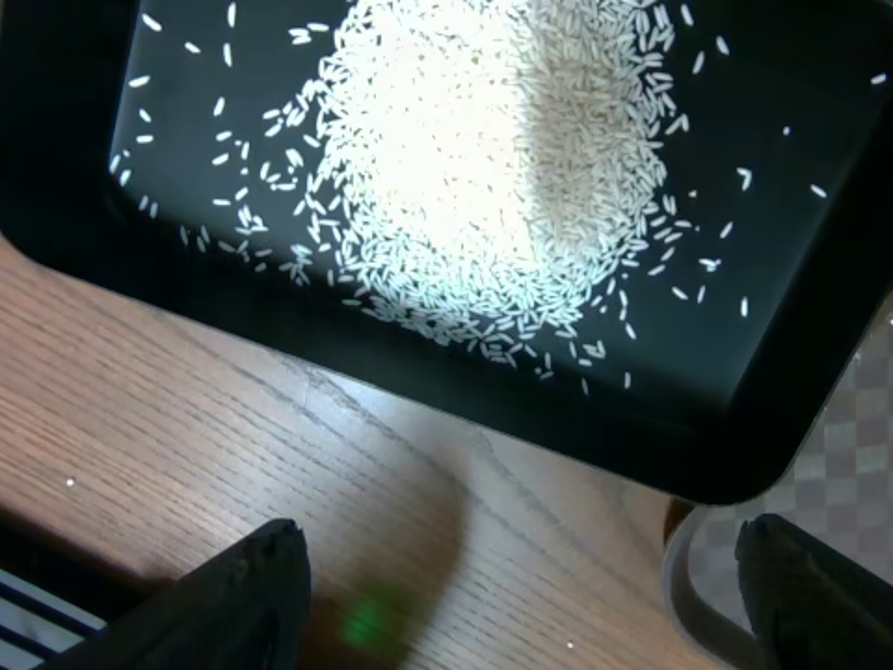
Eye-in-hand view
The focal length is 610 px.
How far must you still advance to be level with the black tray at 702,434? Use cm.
12.6 centimeters

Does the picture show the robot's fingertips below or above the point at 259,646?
Above

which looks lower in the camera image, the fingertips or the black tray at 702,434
The fingertips

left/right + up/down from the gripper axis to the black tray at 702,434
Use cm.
Right 7.3 centimeters, down 6.7 centimeters

